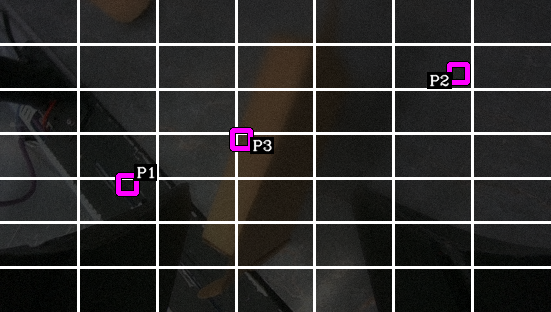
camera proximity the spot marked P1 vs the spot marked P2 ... spot marked P2
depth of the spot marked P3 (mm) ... 227
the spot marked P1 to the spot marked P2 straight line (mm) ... 410
